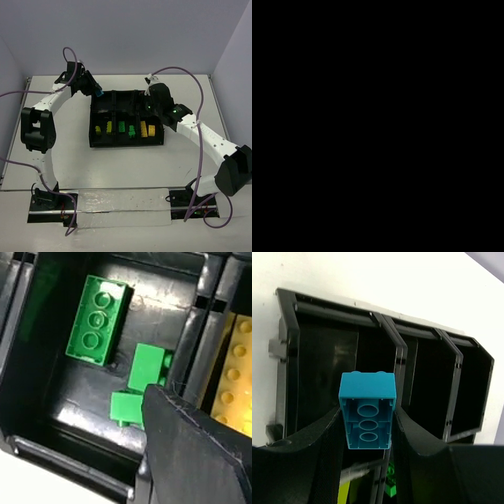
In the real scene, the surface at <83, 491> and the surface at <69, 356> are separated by 0.105 m, point to point.
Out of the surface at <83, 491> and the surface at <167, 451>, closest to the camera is the surface at <167, 451>.
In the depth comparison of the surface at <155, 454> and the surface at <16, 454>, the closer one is the surface at <155, 454>.
